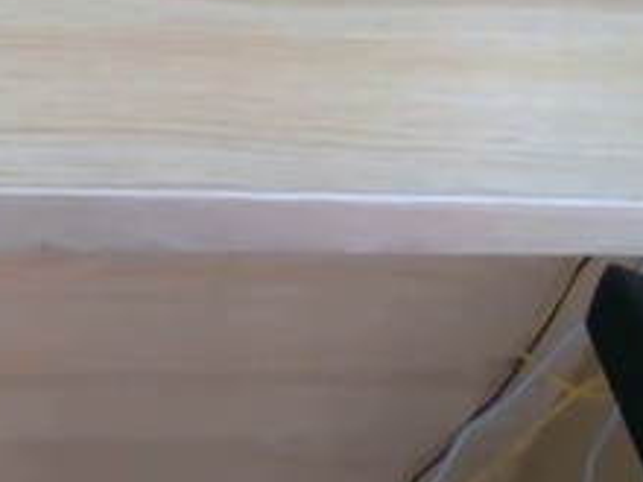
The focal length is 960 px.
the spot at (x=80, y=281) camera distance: 86.3 cm
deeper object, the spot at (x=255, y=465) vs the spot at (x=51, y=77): the spot at (x=255, y=465)
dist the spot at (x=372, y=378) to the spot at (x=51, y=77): 81.5 cm
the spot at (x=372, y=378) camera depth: 104.0 cm
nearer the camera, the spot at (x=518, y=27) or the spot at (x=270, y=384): the spot at (x=518, y=27)
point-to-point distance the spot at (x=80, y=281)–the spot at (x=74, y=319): 4.9 cm
